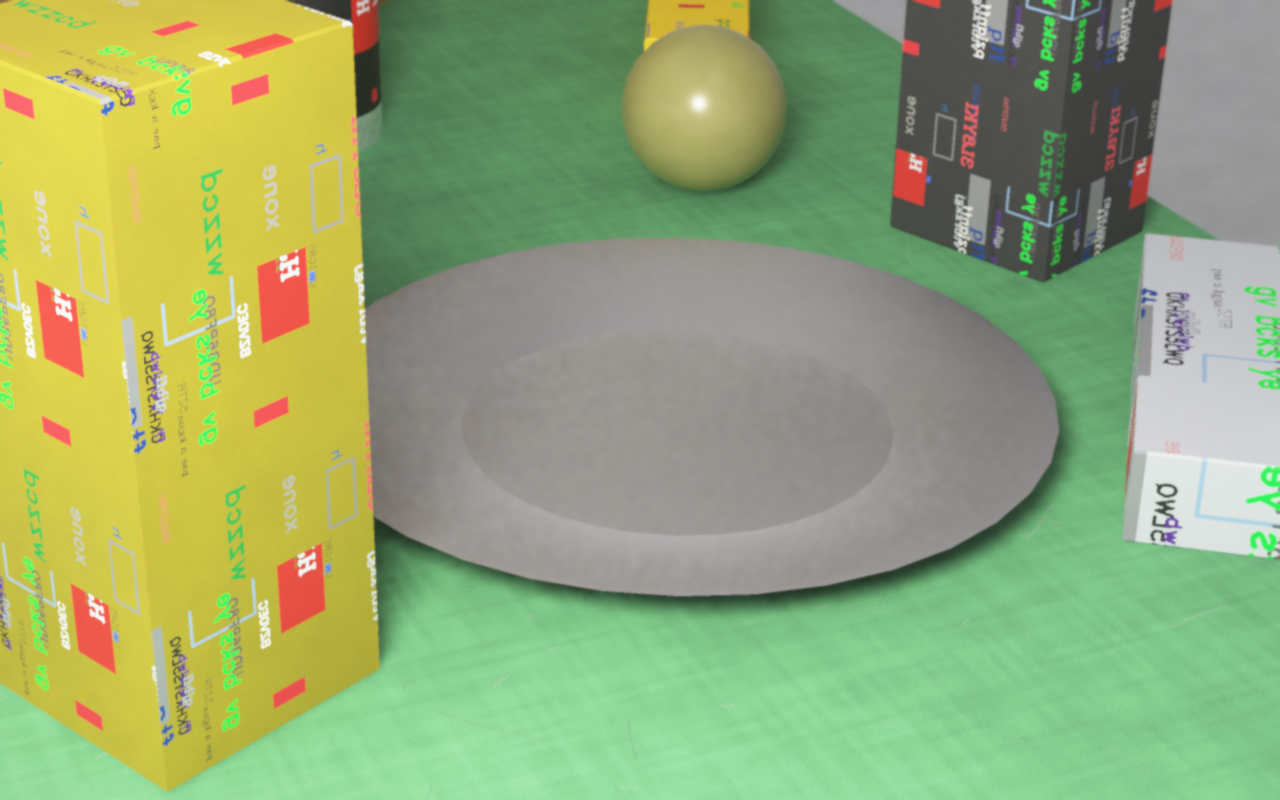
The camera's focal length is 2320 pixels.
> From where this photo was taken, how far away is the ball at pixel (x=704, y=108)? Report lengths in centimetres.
90.4 centimetres or so.
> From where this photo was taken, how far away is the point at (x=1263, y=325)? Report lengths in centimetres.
77.3 centimetres or so.
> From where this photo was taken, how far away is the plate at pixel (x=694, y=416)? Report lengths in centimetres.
76.8 centimetres or so.
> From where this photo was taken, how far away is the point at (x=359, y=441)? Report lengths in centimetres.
60.5 centimetres or so.
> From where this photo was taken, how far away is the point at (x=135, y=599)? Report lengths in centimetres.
56.9 centimetres or so.
